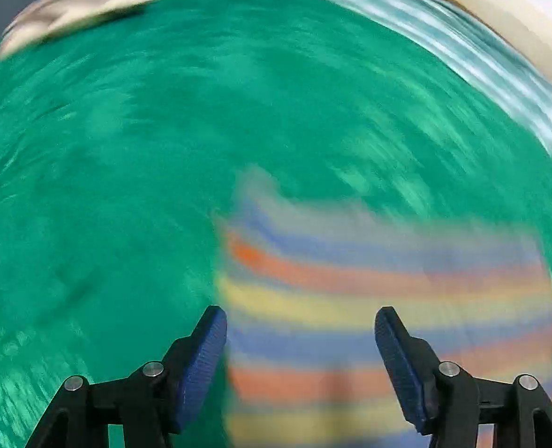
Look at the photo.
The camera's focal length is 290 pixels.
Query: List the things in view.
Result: A striped cloth, green fabric, pale striped material and two dark gripper fingers are in view.
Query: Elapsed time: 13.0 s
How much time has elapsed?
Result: 13.0 s
Query: distance camera the striped garment at (x=350, y=301)
A rough figure will do.
Result: 195 mm
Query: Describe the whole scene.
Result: A blurry green fabric with faint pale markings fills most of the view. A cloth with blue, orange and yellow stripes lies on it at the lower right, and two dark gripper fingers reach in from the bottom edge. Pale, striped material is visible at the top right.
Query: Check whether the distance from the camera to the point at (x=513, y=81) is below 300 mm. Return a boolean.
Result: False
Query: Estimate how far from the lens the surface at (x=317, y=138) is. A rough figure will do.
Result: 297 mm
Query: Distance from camera to the surface at (x=478, y=208): does it exceed 600 mm? Return a boolean.
Result: False
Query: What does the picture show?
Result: A robot gripper is above a striped, multicoloured cloth lying on a green fabric surface.
